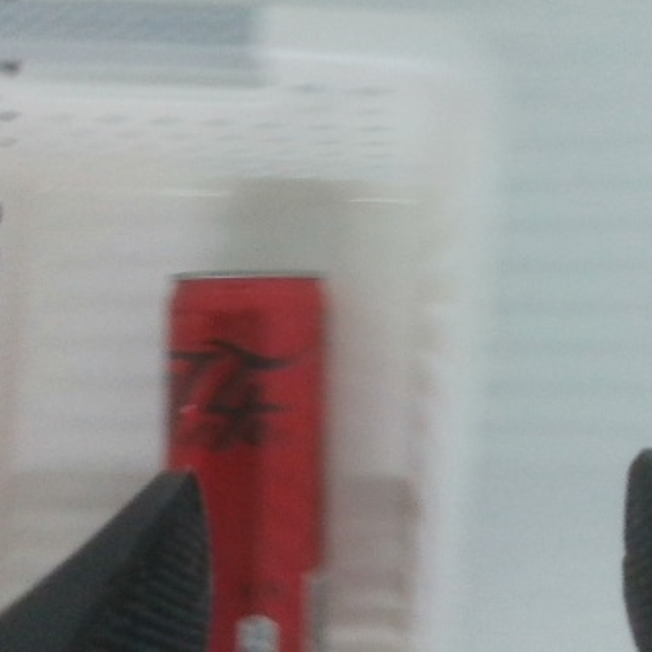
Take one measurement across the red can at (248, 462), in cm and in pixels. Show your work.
Physical span: about 4.7 cm
Edges: (168, 462), (321, 463)
Span in the image = sqrt((321 - 168)^2 + (463 - 462)^2) = 153 px
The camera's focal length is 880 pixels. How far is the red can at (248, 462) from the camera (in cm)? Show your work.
Depth = focal length * physical span / span in the image = 880 * 4.7 / 153 = 27.0 cm
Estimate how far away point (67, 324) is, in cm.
34.3
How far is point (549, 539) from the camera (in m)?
0.340
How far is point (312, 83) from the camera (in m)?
0.222
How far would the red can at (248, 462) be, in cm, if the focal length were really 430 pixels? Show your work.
Depth = focal length * physical span / span in the image = 430 * 4.7 / 153 = 13.2 cm
